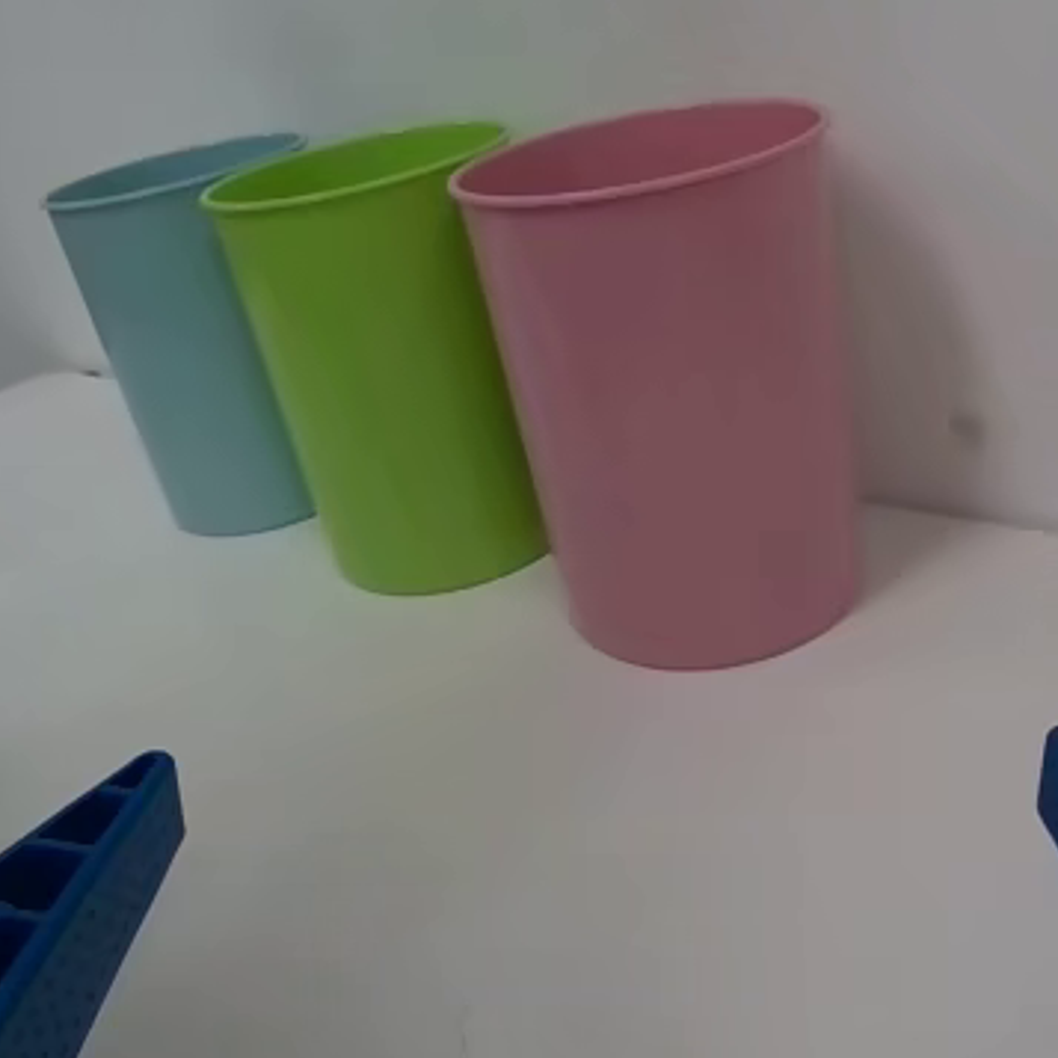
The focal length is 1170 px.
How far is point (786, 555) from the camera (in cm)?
51.1
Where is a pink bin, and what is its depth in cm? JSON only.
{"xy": [674, 339], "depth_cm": 45.8}
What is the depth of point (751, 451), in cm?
48.5
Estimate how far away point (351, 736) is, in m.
0.528
